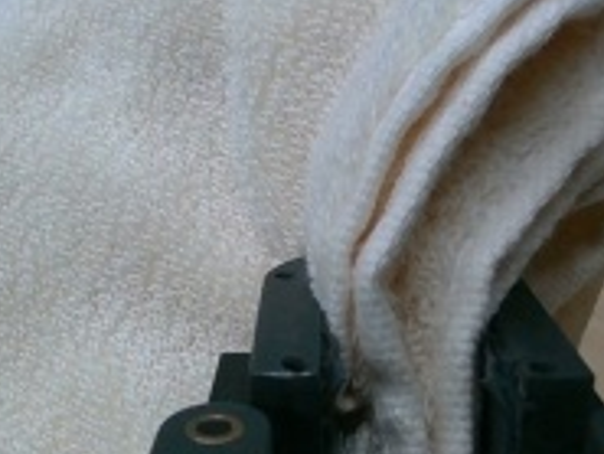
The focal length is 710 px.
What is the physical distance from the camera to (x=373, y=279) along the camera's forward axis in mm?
80

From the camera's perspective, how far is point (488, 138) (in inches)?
3.34

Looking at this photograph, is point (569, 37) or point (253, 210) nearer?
point (569, 37)

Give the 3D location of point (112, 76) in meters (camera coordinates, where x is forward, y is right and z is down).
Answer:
(0.135, -0.035, -0.028)

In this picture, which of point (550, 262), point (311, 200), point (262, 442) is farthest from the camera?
point (550, 262)

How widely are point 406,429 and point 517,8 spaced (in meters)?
0.050

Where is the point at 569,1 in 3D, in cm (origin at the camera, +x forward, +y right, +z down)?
(8.0, 3.0, -2.5)

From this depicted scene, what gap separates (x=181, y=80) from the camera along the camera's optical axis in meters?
0.125

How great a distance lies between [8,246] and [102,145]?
0.024 metres

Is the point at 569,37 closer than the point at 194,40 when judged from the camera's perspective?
Yes

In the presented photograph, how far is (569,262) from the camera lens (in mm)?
115

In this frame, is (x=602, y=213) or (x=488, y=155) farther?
(x=602, y=213)

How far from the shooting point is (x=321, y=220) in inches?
3.43

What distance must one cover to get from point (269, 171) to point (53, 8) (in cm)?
7.7

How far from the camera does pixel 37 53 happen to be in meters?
0.149

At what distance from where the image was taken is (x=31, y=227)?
4.92 inches

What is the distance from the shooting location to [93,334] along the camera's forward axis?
0.113m

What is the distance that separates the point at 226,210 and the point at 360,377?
0.039 m

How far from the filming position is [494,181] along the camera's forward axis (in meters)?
0.084

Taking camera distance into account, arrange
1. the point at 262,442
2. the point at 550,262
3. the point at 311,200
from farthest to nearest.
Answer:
the point at 550,262 > the point at 311,200 > the point at 262,442

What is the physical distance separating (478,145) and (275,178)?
3.1cm

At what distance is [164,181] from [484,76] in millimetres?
59

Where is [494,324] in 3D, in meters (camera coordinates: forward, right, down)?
(0.084, 0.023, 0.012)
